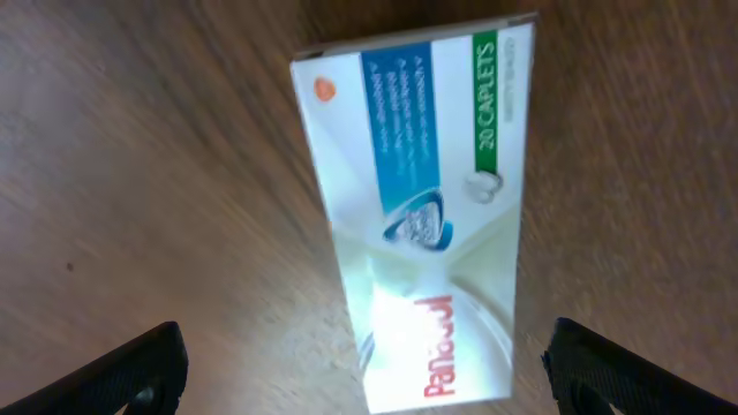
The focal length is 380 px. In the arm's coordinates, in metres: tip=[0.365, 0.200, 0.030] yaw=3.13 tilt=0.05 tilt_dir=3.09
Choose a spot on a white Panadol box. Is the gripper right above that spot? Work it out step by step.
White Panadol box: pixel (416, 219)
Going straight down, the gripper lands at: (364, 302)
Gap right in the image: about 0.014 m
Gap up in the image: about 0.027 m
Image right, in the arm's axes = (cos(yaw), sin(yaw)) = (cos(3.13), sin(3.13)) = (-1.000, 0.012)
Image up, in the arm's axes = (-sin(yaw), cos(yaw)) = (-0.012, -1.000)
Move = gap right * image right + gap up * image up = 0.014 * (-1.000, 0.012) + 0.027 * (-0.012, -1.000) = (-0.014, -0.027) m
Target = tip + move = (0.365, 0.200) + (-0.014, -0.027) = (0.351, 0.173) m
Length of the move = sqrt((-0.014)^2 + (-0.027)^2) = 0.030 m
Lined up (within 0.02 m)? 0.030 >= 0.02, so no
